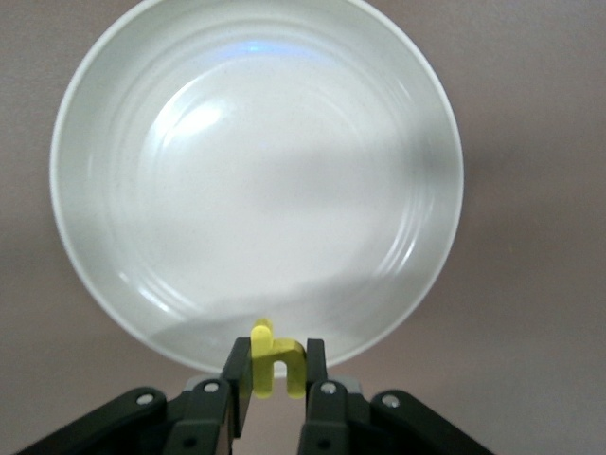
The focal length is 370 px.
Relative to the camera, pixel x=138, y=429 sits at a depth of 10.1 centimetres.
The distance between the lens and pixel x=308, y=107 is 18.8 centimetres.
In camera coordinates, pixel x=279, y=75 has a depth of 18.2 centimetres.
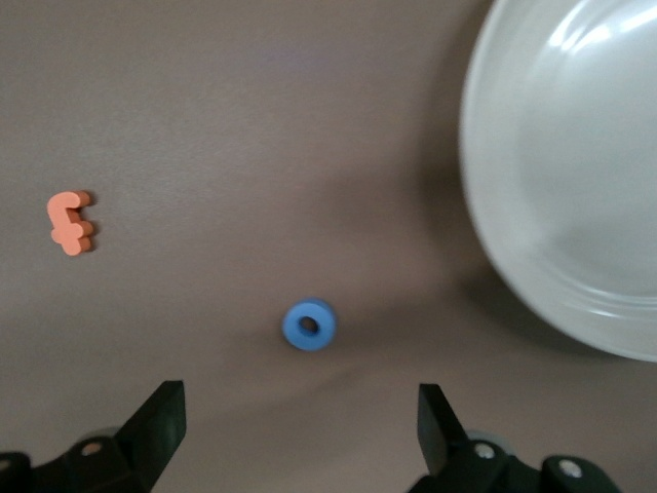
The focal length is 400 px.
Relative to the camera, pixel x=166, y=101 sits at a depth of 18.3 centimetres.
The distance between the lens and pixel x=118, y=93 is 18.4 centimetres.
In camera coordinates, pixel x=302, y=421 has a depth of 21.3 centimetres.
